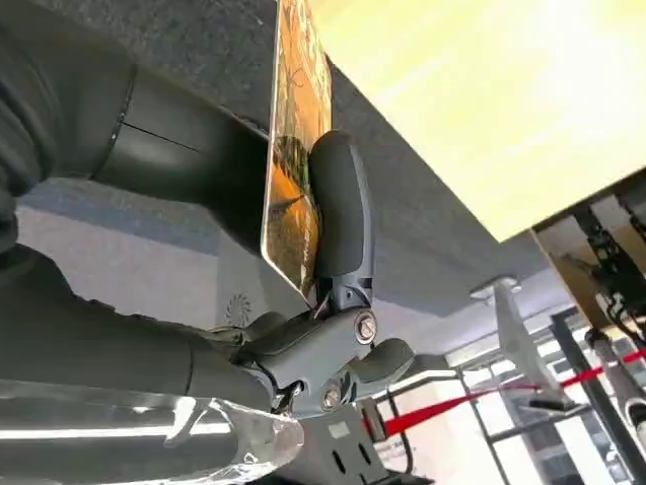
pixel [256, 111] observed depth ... 1255mm
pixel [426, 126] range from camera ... 341mm
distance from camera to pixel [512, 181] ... 451mm
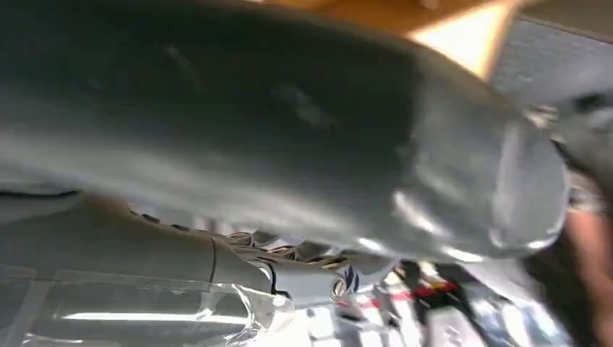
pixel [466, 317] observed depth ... 1565mm
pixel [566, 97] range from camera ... 568mm
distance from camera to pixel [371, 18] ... 223mm
